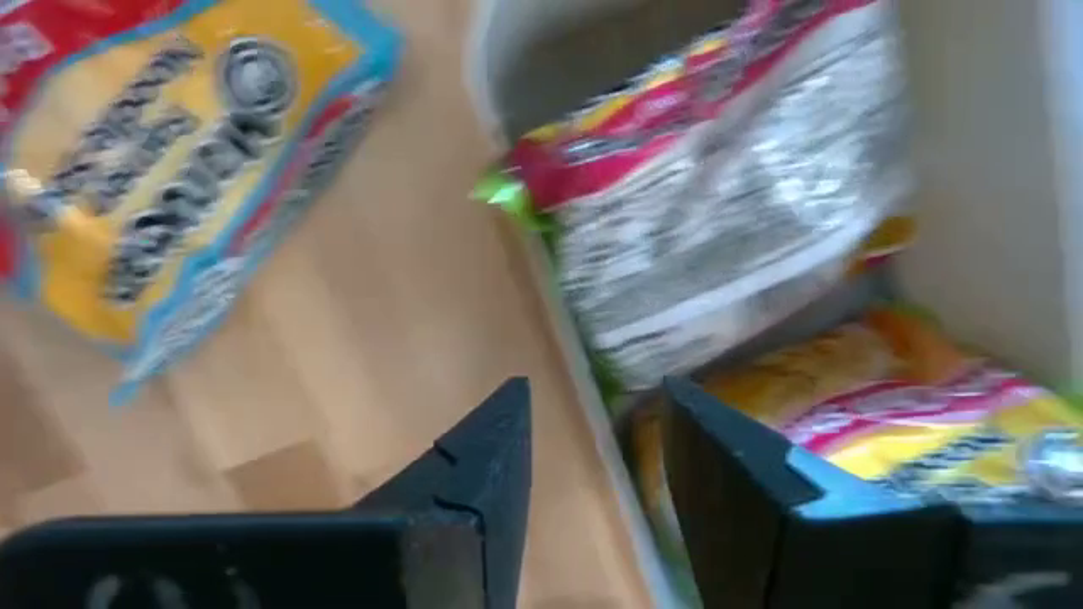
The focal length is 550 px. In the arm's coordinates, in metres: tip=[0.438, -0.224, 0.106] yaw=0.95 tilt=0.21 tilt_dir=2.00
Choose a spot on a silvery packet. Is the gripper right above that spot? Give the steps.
Silvery packet: at (728, 203)
Going straight down, the gripper lands at: (549, 304)
Error right in the image: about 0.044 m
Error up in the image: about 0.039 m
Image right, in the arm's axes = (cos(yaw), sin(yaw)) = (cos(0.95), sin(0.95)) = (0.582, 0.813)
Image up, in the arm's axes = (-sin(yaw), cos(yaw)) = (-0.813, 0.582)
Move = error right * image right + error up * image up = 0.044 * (0.582, 0.813) + 0.039 * (-0.813, 0.582) = (-0.006, 0.058) m
New position = tip + move = (0.438, -0.224) + (-0.006, 0.058) = (0.432, -0.166) m
Distance to move = sqrt((-0.006)^2 + 0.058^2) = 0.058 m
Lined up (within 0.02 m)? 0.058 >= 0.02, so no
